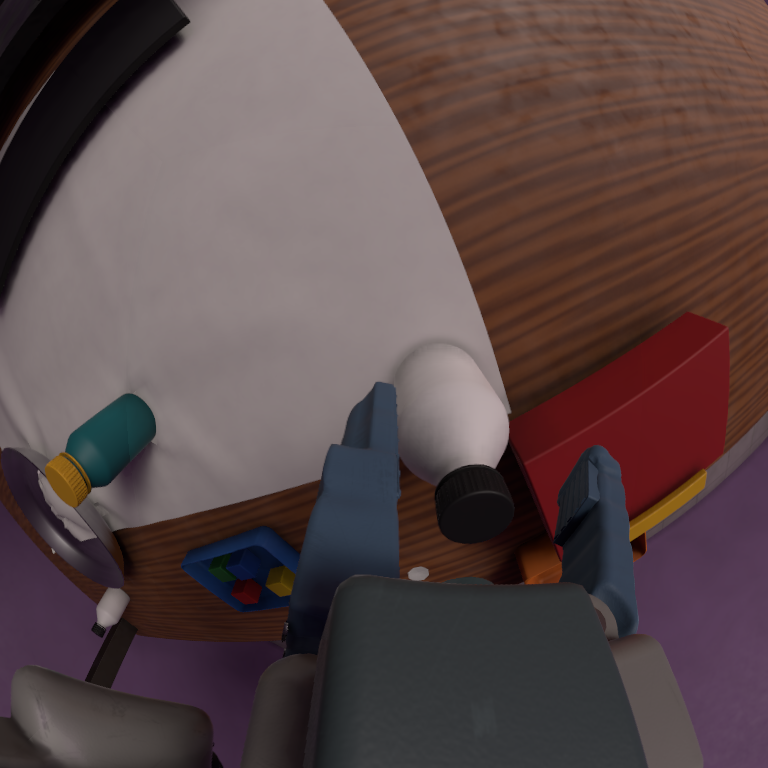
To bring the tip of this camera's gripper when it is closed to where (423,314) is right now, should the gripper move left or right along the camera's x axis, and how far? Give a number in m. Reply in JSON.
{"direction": "right", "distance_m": 0.026}

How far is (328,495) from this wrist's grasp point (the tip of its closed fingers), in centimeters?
7.8

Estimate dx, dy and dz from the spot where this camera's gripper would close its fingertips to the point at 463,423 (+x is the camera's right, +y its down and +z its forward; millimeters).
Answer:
(35, 4, 1)

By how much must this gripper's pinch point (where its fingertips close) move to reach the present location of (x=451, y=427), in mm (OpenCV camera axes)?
(29, 6, 1)

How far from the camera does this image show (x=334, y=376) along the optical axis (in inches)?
9.77

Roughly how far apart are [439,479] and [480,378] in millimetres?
67

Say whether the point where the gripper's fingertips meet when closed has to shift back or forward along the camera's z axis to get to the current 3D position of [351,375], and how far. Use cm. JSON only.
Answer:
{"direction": "forward", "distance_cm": 9.8}

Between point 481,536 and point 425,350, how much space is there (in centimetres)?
13.2

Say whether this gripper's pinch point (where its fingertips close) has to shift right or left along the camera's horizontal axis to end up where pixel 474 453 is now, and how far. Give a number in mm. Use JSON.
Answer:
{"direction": "right", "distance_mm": 38}

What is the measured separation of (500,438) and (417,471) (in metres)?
0.046

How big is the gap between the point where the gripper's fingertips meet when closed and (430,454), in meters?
0.027

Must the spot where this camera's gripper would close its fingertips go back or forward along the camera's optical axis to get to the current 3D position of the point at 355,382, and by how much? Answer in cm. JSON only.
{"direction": "forward", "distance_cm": 10.0}

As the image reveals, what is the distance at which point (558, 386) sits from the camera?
24.8cm

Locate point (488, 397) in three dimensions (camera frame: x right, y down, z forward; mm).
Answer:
(54, 7, 163)

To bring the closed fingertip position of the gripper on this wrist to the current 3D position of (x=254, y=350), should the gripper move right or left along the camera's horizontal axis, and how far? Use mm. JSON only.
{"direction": "left", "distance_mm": 103}

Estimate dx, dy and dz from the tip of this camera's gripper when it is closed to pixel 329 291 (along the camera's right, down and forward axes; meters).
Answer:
(-0.041, -0.080, 0.073)

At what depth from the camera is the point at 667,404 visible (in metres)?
0.170

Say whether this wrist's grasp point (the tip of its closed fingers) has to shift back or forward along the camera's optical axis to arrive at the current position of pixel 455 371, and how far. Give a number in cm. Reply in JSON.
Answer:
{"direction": "forward", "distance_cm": 3.0}

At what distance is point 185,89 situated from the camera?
0.152 m

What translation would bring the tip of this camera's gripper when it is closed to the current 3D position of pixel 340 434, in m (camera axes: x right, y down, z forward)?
(-0.039, 0.027, 0.119)
